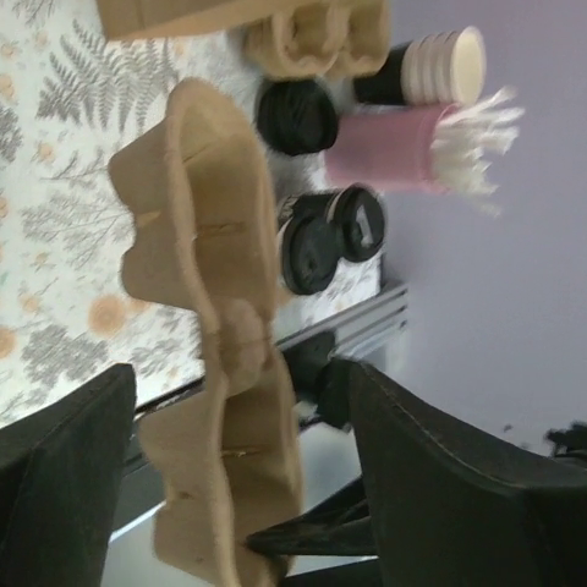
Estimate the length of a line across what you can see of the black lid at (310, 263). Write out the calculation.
Real size ≈ 8.0 cm
Opposite edges: (310, 215), (310, 294)
Apparent size = 294 − 215 = 79 px
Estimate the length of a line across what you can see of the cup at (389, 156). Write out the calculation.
Real size ≈ 9.7 cm
Opposite edges: (388, 190), (392, 112)
Apparent size = √((392 − 388)² + (190 − 112)²) = 78 px
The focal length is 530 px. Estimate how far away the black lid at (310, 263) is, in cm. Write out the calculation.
Depth = focal length × real size / apparent size = 530 × 8.0 / 79 = 53.7 cm
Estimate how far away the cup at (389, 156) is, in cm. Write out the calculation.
Depth = focal length × real size / apparent size = 530 × 9.7 / 78 = 65.9 cm
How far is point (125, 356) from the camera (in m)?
0.543
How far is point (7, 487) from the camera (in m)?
0.070
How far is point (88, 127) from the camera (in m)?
0.473
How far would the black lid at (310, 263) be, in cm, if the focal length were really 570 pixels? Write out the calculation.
Depth = focal length × real size / apparent size = 570 × 8.0 / 79 = 57.7 cm
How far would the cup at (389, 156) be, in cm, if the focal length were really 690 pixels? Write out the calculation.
Depth = focal length × real size / apparent size = 690 × 9.7 / 78 = 85.8 cm
